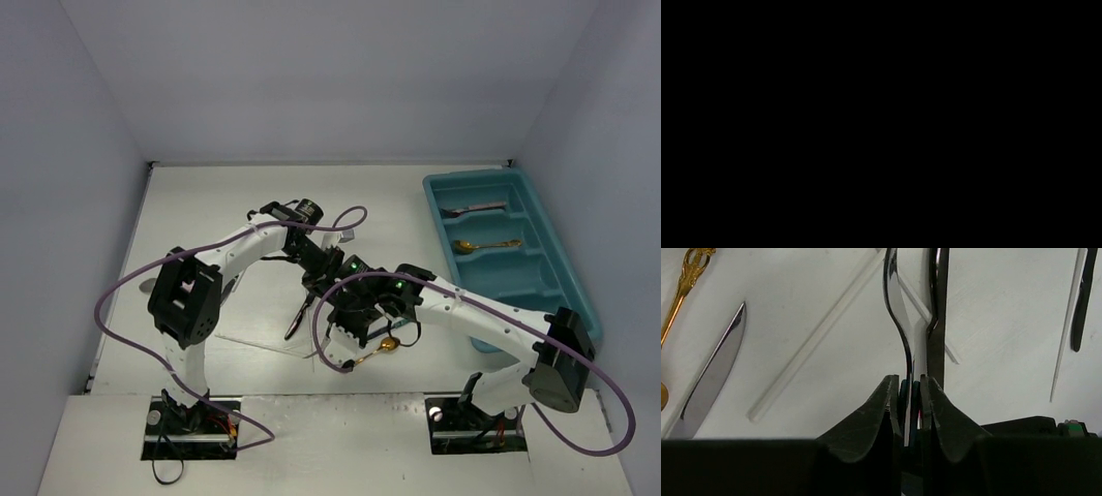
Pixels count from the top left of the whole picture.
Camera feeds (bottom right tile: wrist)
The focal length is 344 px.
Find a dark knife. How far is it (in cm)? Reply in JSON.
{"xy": [1090, 268], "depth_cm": 38.9}
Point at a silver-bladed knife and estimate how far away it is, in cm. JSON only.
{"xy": [712, 372], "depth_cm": 23.1}
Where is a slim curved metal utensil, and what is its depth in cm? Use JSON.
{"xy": [893, 288], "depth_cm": 27.4}
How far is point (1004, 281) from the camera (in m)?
0.333
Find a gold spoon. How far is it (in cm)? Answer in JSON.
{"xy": [672, 311], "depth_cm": 20.1}
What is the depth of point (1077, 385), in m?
0.512
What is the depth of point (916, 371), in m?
0.330
